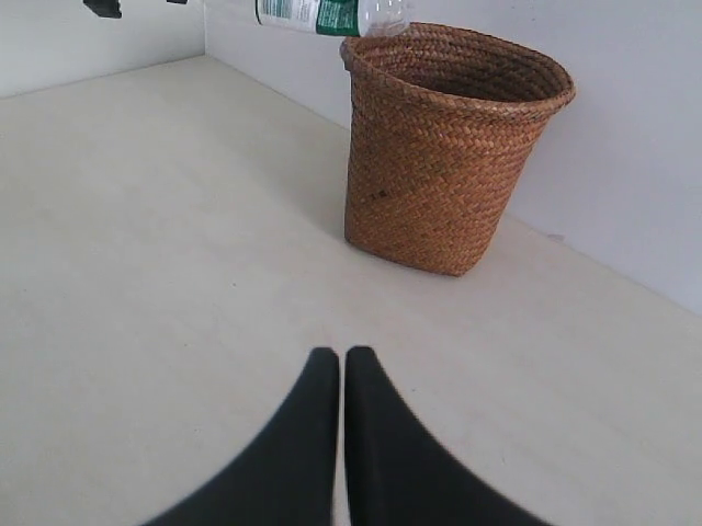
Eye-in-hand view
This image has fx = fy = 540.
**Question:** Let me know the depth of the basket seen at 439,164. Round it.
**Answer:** 55 cm

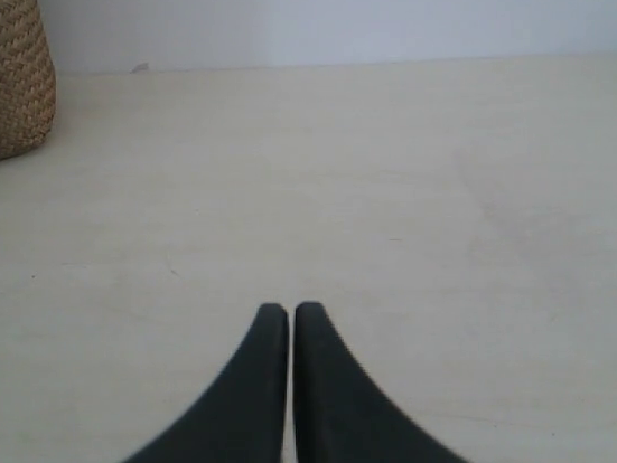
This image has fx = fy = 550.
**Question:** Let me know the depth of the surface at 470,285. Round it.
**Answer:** 36 cm

